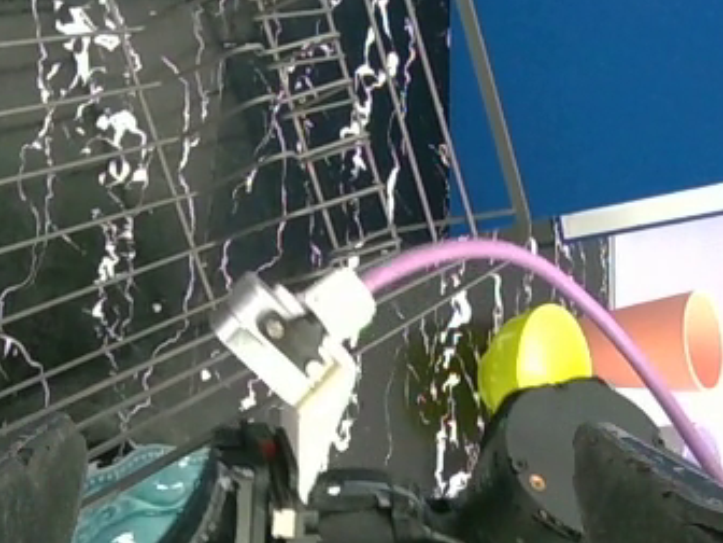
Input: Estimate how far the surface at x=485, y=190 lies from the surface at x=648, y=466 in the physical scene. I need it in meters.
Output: 0.556
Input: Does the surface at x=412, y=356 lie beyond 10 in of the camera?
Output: Yes.
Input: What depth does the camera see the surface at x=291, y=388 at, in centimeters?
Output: 27.9
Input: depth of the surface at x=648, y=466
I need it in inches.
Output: 4.6
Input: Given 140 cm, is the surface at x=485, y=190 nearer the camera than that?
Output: Yes.
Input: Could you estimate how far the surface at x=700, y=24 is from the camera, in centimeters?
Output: 56.7
